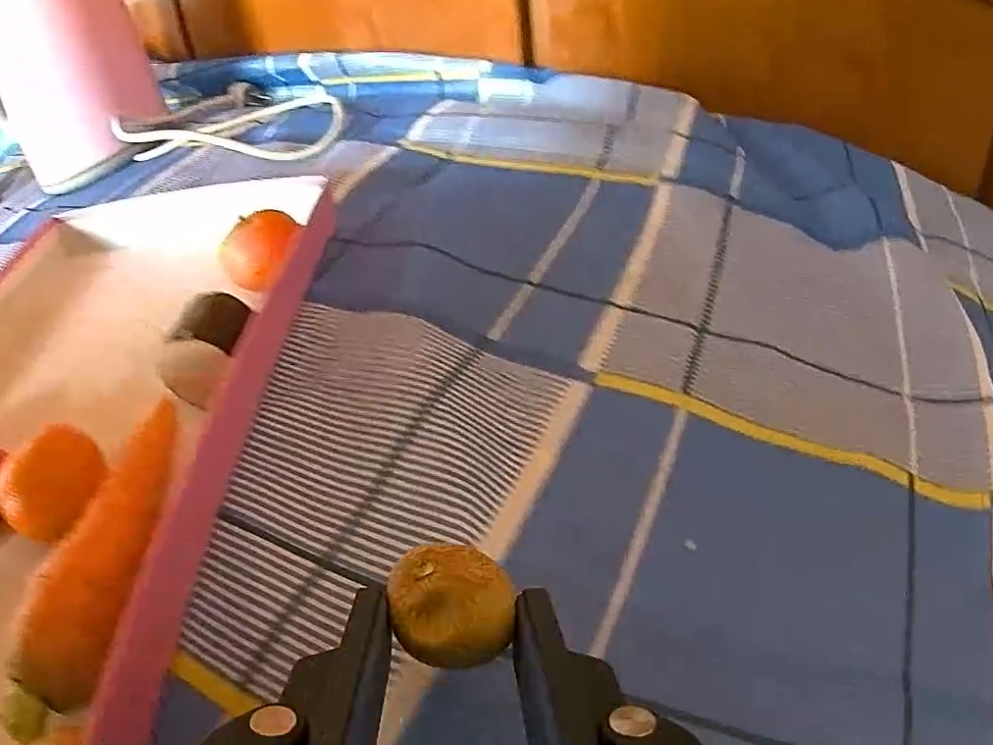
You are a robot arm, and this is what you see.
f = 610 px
Question: How far back from the lens is the carrot located at (73, 603)?
Answer: around 13.5 centimeters

Question: Teleop here, how wide is the small pale round fruit located at (449, 599) so I can set the jaws?
Answer: around 2.4 centimeters

Question: In this image, which is closer: the small pale round fruit located at (449, 599) or the orange located at (46, 484)?
Answer: the small pale round fruit

